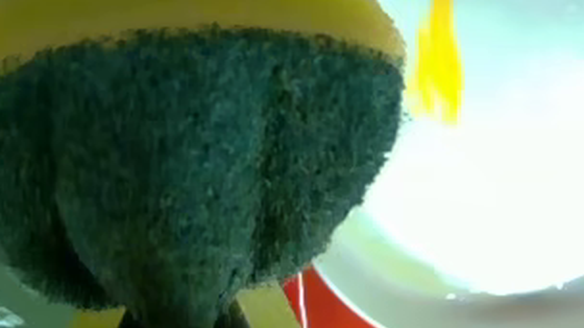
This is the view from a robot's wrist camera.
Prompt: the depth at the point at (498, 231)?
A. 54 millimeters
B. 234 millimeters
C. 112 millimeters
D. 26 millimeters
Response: B

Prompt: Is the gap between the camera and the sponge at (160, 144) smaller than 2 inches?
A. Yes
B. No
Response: B

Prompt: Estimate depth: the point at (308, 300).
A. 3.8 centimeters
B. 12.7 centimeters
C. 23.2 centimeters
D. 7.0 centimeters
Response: C

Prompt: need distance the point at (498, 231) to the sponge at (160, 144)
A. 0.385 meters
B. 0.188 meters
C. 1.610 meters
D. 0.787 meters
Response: B

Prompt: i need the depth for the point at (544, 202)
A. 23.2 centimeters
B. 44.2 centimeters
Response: A

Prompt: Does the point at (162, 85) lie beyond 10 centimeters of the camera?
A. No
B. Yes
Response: A

